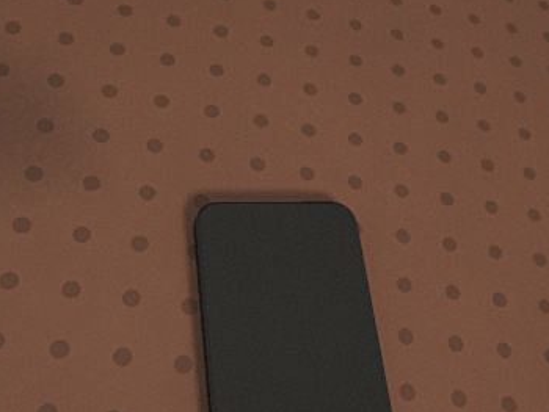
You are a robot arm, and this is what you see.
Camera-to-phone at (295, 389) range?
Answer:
0.27 meters
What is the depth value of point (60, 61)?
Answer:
0.31 meters
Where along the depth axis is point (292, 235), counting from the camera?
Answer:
0.30 meters
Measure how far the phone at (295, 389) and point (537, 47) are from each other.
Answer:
0.24 meters
